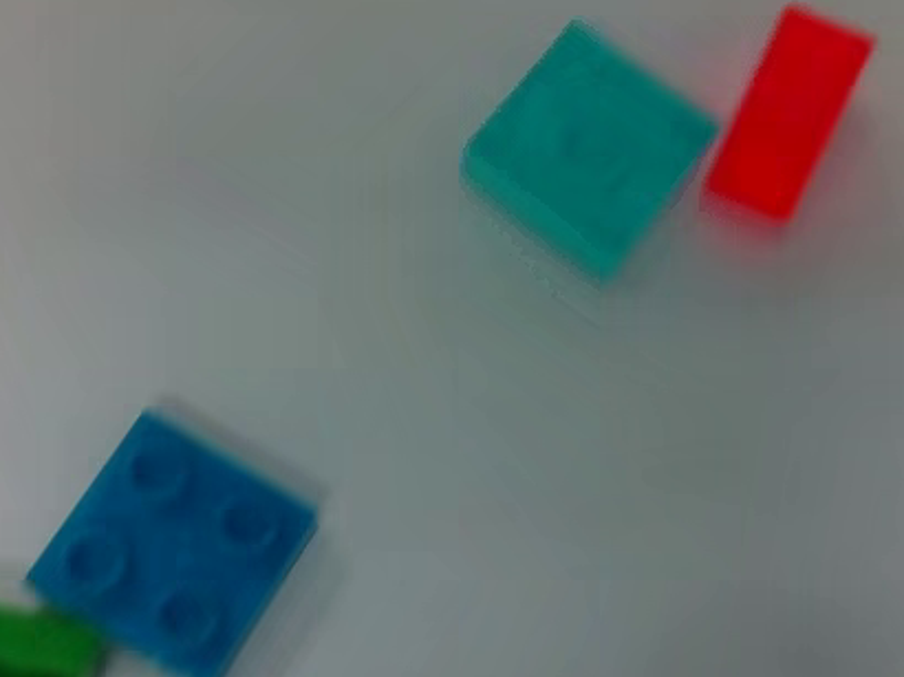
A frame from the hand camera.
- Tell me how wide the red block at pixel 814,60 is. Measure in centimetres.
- I'd say 1.5 cm.
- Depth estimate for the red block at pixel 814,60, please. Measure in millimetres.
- Roughly 215 mm.
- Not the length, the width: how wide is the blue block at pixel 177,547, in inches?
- Best guess: 1.2 in.
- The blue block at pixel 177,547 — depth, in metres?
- That's 0.193 m.
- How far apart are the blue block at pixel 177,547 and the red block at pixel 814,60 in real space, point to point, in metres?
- About 0.125 m, straight-line.
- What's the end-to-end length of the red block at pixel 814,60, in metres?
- I make the red block at pixel 814,60 about 0.032 m.
